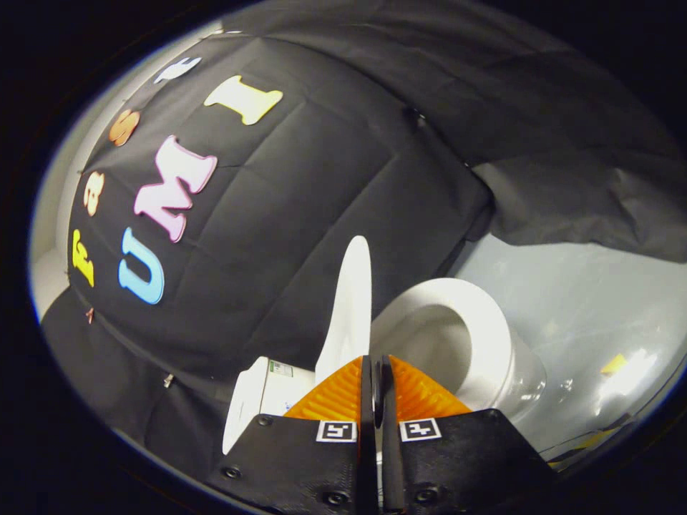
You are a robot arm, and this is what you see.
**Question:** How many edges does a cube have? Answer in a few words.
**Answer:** Twelve edges

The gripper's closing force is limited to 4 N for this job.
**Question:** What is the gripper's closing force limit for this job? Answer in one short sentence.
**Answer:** The closing force is limited to 4 N.

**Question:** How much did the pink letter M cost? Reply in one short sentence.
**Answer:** The photo can't tell me what the pink letter M cost.

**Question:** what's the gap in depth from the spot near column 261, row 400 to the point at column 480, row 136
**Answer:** 5.4in

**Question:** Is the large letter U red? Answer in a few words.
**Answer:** No, it's blue.

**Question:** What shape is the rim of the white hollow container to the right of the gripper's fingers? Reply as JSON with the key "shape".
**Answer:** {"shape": "round"}

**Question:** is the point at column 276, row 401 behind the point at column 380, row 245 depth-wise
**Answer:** No

